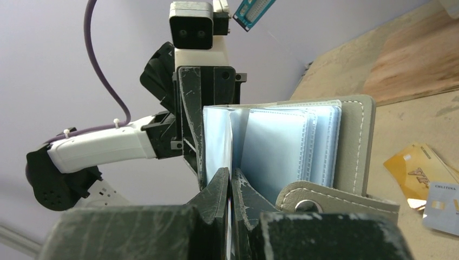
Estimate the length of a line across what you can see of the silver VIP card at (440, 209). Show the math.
Physical span ~ 5.3 cm
Endpoints: (440, 182), (440, 230)
Apparent span = 230 - 182 = 48 px
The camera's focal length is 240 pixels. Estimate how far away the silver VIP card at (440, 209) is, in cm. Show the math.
Depth = focal length * physical span / apparent span = 240 * 5.3 / 48 = 26.5 cm
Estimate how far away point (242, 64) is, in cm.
89.9
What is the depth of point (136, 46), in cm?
76.5
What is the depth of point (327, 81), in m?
0.704
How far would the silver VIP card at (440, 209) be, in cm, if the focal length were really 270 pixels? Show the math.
Depth = focal length * physical span / apparent span = 270 * 5.3 / 48 = 29.8 cm
